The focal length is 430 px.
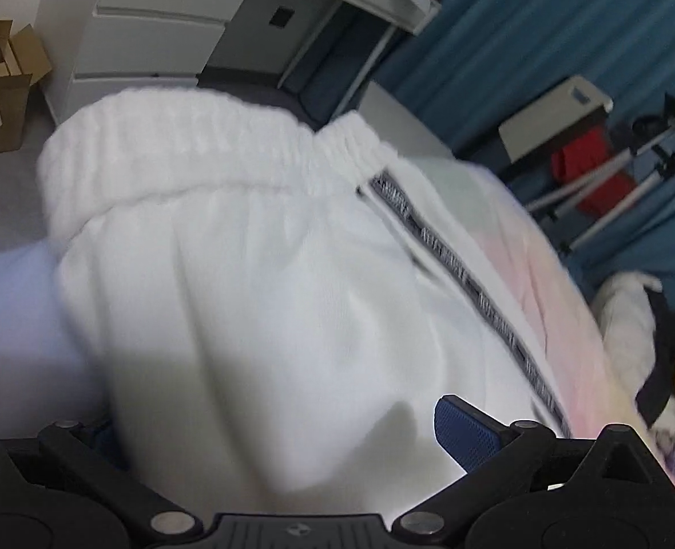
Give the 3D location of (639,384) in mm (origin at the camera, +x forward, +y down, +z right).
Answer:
(922, 279, 825)

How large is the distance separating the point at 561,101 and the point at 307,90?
1197 millimetres

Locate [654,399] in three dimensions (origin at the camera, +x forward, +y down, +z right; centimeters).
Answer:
(91.3, 32.5, 89.0)

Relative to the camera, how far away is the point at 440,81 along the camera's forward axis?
161.5cm

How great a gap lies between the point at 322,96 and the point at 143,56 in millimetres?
1143

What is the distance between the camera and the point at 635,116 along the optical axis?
1.188 m

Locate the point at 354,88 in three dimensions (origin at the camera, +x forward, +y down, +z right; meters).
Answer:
(1.686, -0.779, 0.086)

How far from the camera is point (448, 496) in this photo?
2.75 inches

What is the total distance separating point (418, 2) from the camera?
1243 millimetres

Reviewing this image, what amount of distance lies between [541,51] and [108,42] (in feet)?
4.723

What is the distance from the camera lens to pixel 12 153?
34.51 inches

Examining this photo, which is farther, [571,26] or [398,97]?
[398,97]

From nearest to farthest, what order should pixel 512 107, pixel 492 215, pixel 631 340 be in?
pixel 492 215 → pixel 631 340 → pixel 512 107

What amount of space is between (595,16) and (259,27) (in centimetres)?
132.1

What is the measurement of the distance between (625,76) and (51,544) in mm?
1746

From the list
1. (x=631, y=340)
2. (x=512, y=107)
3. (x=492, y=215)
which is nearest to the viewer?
(x=492, y=215)

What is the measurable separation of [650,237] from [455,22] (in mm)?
1114

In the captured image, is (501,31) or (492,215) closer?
(492,215)

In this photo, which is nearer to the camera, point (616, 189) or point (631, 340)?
point (631, 340)

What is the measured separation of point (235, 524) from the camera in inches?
2.31

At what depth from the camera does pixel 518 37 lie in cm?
137.1

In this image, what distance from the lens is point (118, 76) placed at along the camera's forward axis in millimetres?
846

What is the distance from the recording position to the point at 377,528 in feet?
0.199
